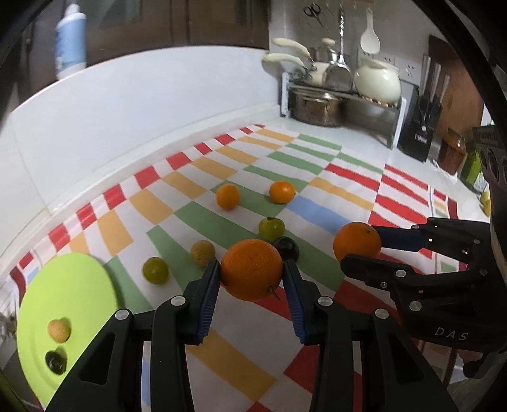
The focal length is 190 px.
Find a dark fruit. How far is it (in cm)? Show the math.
Pixel: (287, 249)
Edges: (279, 237), (296, 261)
Size in the image = sqrt((296 - 279)^2 + (261 - 237)^2) = 29 px
Real size: about 3.0 cm
Distance = focal length * real size / size in the image = 190 * 3.0 / 29 = 19.7 cm
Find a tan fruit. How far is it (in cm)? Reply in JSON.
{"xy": [203, 253], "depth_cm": 18.6}
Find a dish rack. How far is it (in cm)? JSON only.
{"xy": [345, 95], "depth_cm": 44.7}
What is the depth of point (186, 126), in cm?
38.4
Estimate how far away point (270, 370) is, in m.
0.118
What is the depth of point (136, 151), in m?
0.314
